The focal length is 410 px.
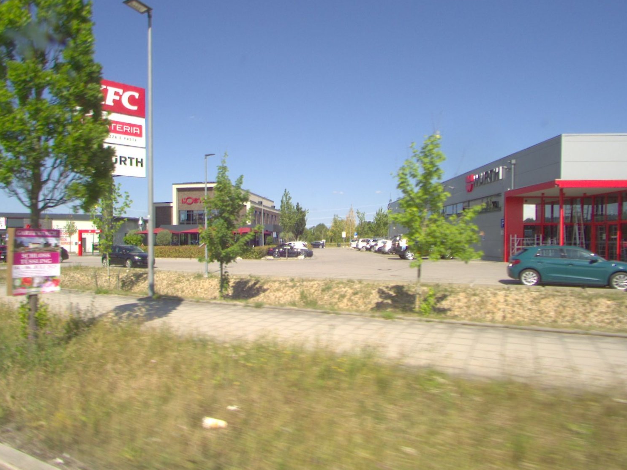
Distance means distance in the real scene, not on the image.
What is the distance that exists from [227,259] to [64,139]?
9524 millimetres

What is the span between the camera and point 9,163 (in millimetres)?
4777

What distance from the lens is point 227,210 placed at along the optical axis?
14.8 m

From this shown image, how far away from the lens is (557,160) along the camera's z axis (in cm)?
2324

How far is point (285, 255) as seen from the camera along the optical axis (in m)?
38.0

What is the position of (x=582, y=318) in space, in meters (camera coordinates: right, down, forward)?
(7.69, 2.32, 12.53)

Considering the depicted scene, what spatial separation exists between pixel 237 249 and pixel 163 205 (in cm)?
4950

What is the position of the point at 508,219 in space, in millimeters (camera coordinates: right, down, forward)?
(12225, -892, 27221)

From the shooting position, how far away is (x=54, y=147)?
5066 mm

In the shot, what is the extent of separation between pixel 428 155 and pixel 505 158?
777 inches

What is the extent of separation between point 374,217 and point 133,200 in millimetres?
38027

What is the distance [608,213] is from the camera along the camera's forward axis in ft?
83.3

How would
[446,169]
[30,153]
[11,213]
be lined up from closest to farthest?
1. [30,153]
2. [446,169]
3. [11,213]

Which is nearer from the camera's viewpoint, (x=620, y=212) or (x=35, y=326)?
(x=35, y=326)

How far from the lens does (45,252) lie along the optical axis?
5.44 metres

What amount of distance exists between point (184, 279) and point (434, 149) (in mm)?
14121

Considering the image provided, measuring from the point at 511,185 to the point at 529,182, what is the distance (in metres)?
1.93

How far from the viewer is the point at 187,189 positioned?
58.6 m

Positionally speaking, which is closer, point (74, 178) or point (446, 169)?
point (74, 178)

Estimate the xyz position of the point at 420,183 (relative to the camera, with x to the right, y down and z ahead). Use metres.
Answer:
(2.90, -1.35, 11.73)

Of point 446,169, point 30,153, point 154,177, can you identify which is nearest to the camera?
point 30,153

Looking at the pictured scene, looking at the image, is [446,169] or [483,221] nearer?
[446,169]

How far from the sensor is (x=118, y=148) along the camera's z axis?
6000 millimetres
